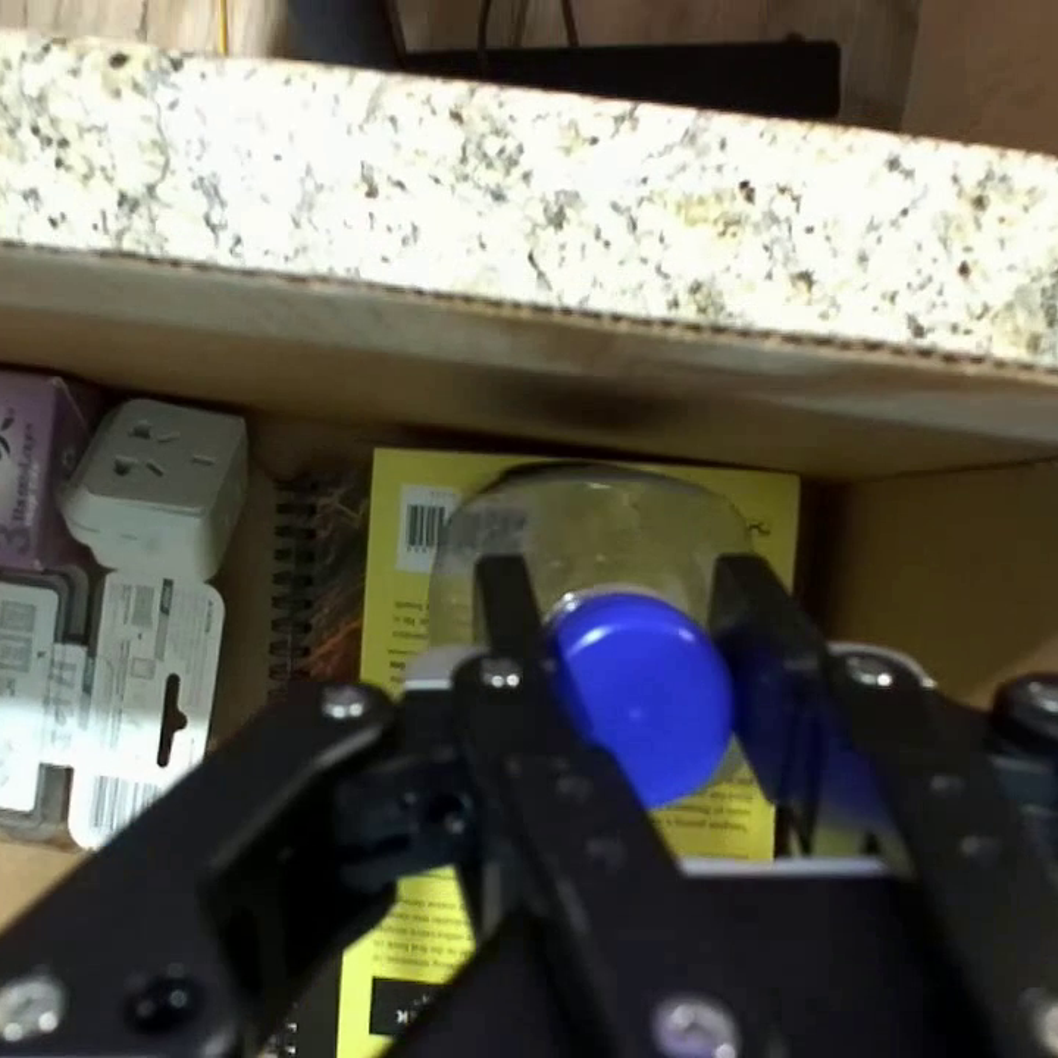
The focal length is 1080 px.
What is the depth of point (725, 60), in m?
1.129
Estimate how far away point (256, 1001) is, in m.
0.101
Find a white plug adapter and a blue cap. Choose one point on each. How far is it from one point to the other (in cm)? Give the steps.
White plug adapter: pixel (152, 497), depth ≈ 34.8 cm
Blue cap: pixel (641, 663), depth ≈ 14.9 cm
Gap in the image plane ≈ 12.3 cm
Depth gap = 34.8 − 14.9 = 19.9 cm
Straight-line distance = √(gap in the image plane² + depth gap²) = √(12.3² + 19.9²) = 23.4 cm
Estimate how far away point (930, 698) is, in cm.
12.5
